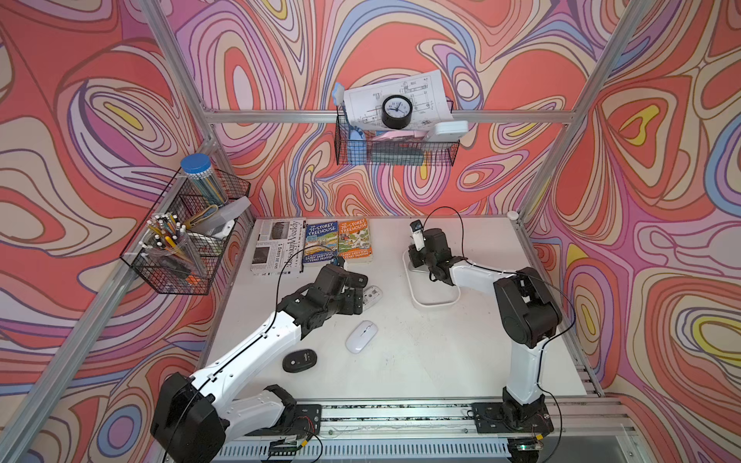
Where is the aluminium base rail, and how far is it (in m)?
(352, 430), 0.737 m
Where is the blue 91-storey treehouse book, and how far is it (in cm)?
(326, 234), 113.6 cm
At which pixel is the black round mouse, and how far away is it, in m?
(299, 360), 0.822 m
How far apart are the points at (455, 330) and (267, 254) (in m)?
0.719
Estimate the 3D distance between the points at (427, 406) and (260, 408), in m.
0.449
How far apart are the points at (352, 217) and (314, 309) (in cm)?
74.9
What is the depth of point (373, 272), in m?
1.046
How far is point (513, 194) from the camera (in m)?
1.186
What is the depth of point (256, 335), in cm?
49.3
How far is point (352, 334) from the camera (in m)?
0.886
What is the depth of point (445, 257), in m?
0.794
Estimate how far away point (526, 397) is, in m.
0.627
